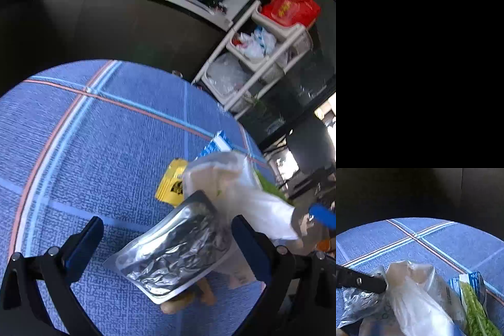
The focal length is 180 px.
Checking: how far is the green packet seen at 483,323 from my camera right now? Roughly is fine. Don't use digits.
one hundred eighty-two millimetres
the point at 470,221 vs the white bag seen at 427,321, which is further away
the point at 470,221
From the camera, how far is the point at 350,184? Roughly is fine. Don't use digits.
six hundred seventy-one millimetres
